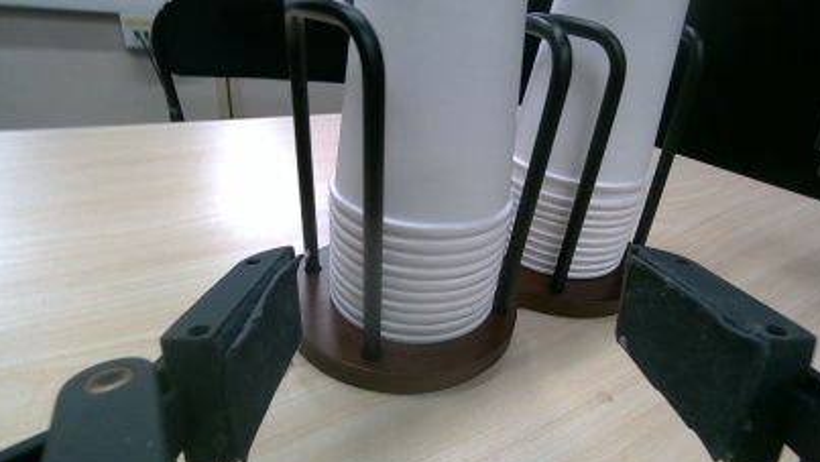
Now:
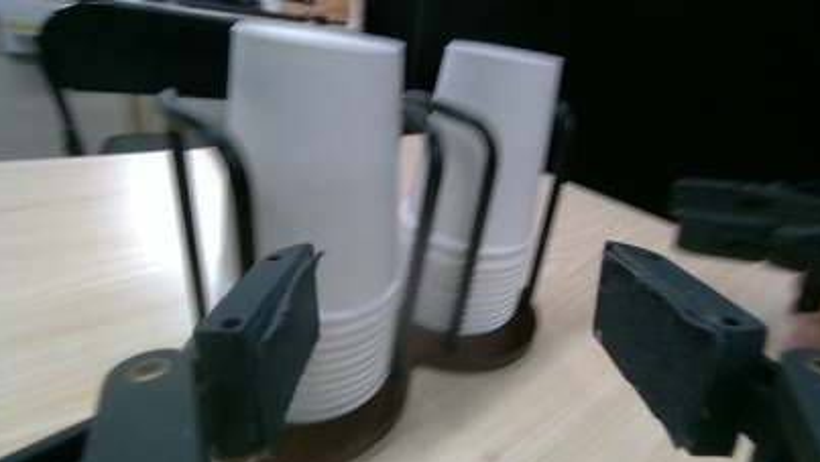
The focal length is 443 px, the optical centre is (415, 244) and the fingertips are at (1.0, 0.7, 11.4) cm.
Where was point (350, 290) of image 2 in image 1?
[463, 203]
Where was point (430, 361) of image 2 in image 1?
[529, 304]
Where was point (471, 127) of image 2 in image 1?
[595, 39]
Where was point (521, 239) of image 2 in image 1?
[639, 175]
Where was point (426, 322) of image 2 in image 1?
[532, 261]
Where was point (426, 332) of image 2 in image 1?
[531, 272]
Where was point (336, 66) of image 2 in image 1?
out of view
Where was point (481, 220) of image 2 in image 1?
[601, 145]
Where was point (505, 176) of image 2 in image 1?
[626, 100]
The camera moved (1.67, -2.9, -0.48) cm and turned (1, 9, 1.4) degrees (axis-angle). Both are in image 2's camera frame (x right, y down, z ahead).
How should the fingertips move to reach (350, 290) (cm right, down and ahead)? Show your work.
Same point in image 1: (463, 203)
Lens distortion: small
Without the rotation = (463, 203) rotated by (-1, -9, -1.4) degrees = (392, 211)
Disparity in y = 211 - 290 = -79 px
Pixels from centre = 211 - 244 = -33 px
Depth = (focal length × move down - pixels from centre × move ahead) / disparity = (443 × (-2.9) - (-33) × (-0.48)) / (-79) = (-1284.7 - 15.84) / (-79) = -1300.54 / (-79) = 16.5 cm
Right of the camera = (x - centre x) × depth / focal length = (350 - 415) × 16.5 / 443 = -2.4 cm
Down from the camera = (y - centre y) × depth / focal length = (290 - 244) × 16.5 / 443 = 1.7 cm
From the fingertips = (right, down, depth) - fingertips = (-2.4, 1.7, 16.5) - (1.0, 0.7, 11.4) = (-3.4, 1.0, 5.1) cm
Between the fingers? no
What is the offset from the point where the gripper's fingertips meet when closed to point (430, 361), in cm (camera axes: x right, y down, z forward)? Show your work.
Same point in image 1: (529, 304)
Lens distortion: small
Without the rotation = (529, 304) rotated by (-1, -9, -1.4) degrees = (459, 308)
Disparity in y = 308 - 361 = -53 px
Pixels from centre = 308 - 244 = 64 px
Depth = (focal length × move down - pixels from centre × move ahead) / disparity = (443 × (-2.9) - 64 × (-0.48)) / (-53) = (-1284.7 - (-30.72)) / (-53) = -1253.98 / (-53) = 23.7 cm
Right of the camera = (x - centre x) × depth / focal length = (430 - 415) × 23.7 / 443 = 0.8 cm
Down from the camera = (y - centre y) × depth / focal length = (361 - 244) × 23.7 / 443 = 6.3 cm
From the fingertips = (right, down, depth) - fingertips = (0.8, 6.3, 23.7) - (1.0, 0.7, 11.4) = (-0.2, 5.6, 12.3) cm
Between the fingers? no
